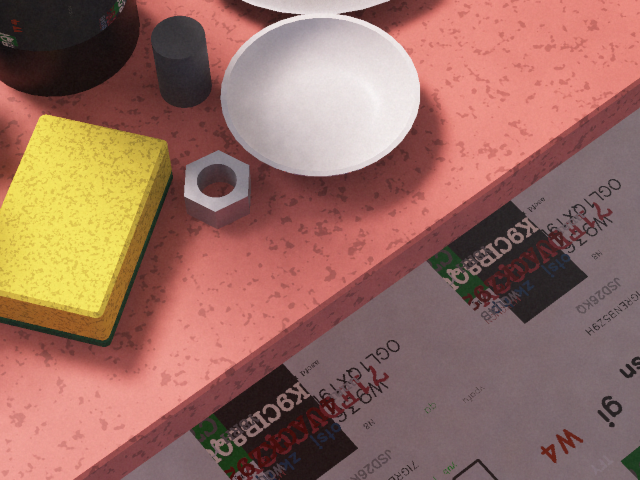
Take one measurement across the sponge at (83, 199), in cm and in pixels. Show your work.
Real size ≈ 10.8 cm
Endpoints: (35, 330), (110, 129)
Size in the image = sqrt((110 - 35)^2 + (330 - 129)^2) = 215 px
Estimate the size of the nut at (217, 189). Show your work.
Real size ≈ 4.0 cm
Endpoints: (217, 151), (217, 228)
Size in the image = 228 - 151 = 77 px
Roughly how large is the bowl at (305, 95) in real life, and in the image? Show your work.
Real size ≈ 10.2 cm
Endpoints: (221, 95), (419, 95)
Size in the image = 419 - 221 = 198 px
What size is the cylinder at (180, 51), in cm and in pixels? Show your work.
Real size ≈ 5.0 cm
Endpoints: (174, 16), (190, 106)
Size in the image = sqrt((190 - 174)^2 + (106 - 16)^2) = 91 px
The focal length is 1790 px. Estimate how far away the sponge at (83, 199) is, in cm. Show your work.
Depth = focal length * real size / size in the image = 1790 * 10.8 / 215 = 89.9 cm
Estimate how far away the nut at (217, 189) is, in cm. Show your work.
Depth = focal length * real size / size in the image = 1790 * 4.0 / 77 = 93.0 cm
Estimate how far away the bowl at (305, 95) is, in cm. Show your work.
Depth = focal length * real size / size in the image = 1790 * 10.2 / 198 = 92.2 cm
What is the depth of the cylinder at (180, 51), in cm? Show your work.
Depth = focal length * real size / size in the image = 1790 * 5.0 / 91 = 98.4 cm
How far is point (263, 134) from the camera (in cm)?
92.7
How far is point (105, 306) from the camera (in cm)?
84.9
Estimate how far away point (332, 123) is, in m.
0.93
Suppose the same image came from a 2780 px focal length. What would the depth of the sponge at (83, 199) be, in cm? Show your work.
Depth = focal length * real size / size in the image = 2780 * 10.8 / 215 = 139.6 cm
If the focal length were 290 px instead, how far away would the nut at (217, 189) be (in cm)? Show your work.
Depth = focal length * real size / size in the image = 290 * 4.0 / 77 = 15.1 cm
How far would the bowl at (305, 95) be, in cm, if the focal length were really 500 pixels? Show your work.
Depth = focal length * real size / size in the image = 500 * 10.2 / 198 = 25.8 cm
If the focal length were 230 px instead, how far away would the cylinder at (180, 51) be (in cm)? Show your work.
Depth = focal length * real size / size in the image = 230 * 5.0 / 91 = 12.6 cm
